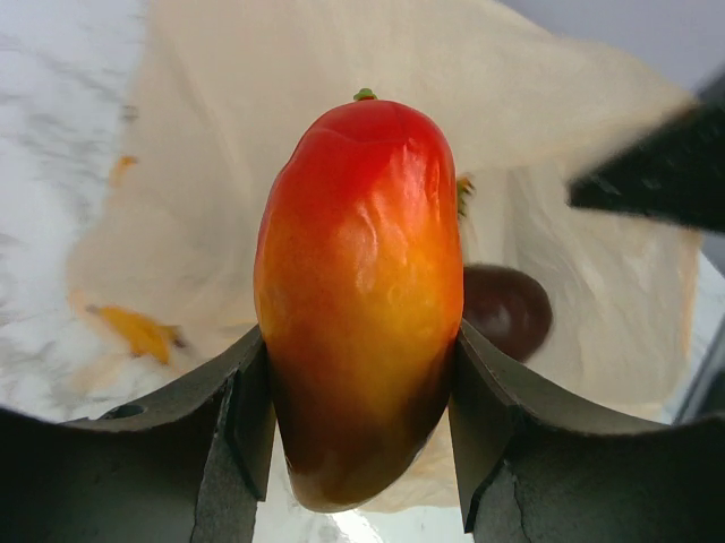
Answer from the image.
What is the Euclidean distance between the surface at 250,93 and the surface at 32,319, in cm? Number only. 26.2
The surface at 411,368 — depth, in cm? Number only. 11.0
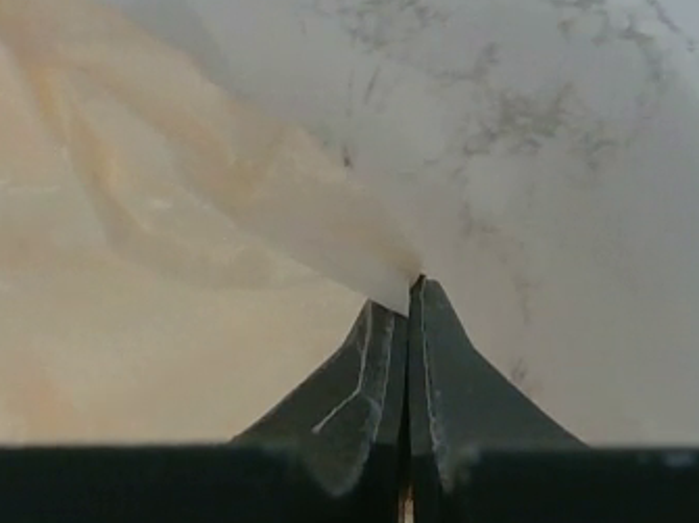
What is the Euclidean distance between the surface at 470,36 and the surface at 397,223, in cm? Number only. 7.0
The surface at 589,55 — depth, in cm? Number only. 25.2
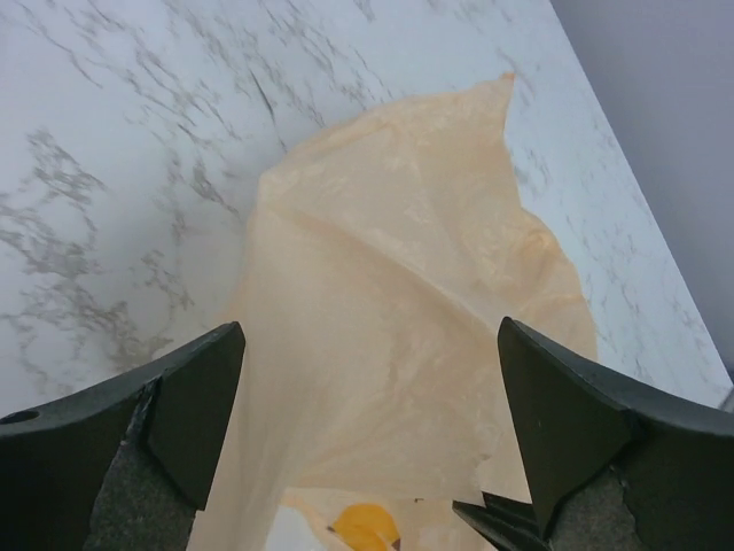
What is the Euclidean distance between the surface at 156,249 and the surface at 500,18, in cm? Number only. 52.1
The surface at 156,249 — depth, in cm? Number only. 28.1
